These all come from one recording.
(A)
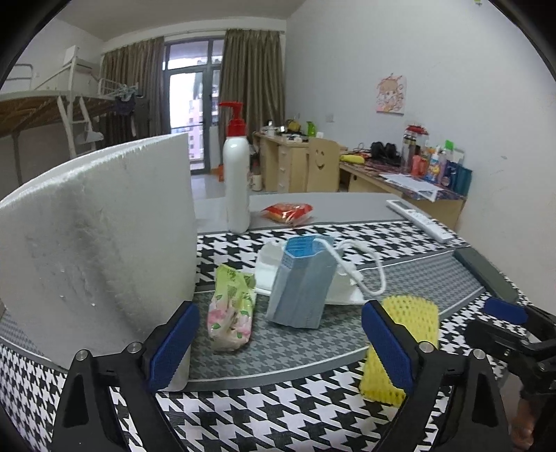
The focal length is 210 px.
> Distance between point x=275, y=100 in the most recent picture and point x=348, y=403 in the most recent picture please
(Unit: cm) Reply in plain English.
Point x=348, y=403 in the most recent picture lies at a distance from point x=275, y=100 in the most recent picture of about 390.5 centimeters.
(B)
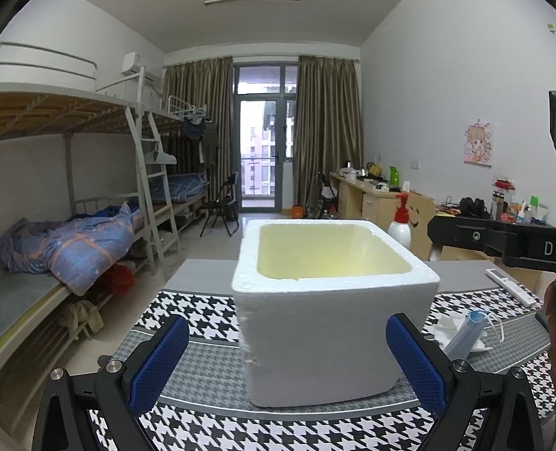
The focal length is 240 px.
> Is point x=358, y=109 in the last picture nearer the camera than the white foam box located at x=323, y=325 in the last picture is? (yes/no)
No.
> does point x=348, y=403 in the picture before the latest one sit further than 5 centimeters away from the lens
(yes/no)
Yes.
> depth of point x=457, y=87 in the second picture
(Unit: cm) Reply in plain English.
The distance from the camera to point x=457, y=87 in the second picture is 123.9 centimeters.
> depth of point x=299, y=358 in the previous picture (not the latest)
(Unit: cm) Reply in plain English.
The estimated depth of point x=299, y=358 in the previous picture (not the latest) from the camera is 16.2 centimeters.
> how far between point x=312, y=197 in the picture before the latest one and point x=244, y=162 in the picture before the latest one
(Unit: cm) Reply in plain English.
Taking depth into account, point x=312, y=197 in the picture before the latest one and point x=244, y=162 in the picture before the latest one are 24.1 centimeters apart.
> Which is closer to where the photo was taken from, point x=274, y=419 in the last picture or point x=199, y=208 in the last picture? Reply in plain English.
Comparing point x=274, y=419 in the last picture and point x=199, y=208 in the last picture, the smaller distance from the camera belongs to point x=274, y=419 in the last picture.
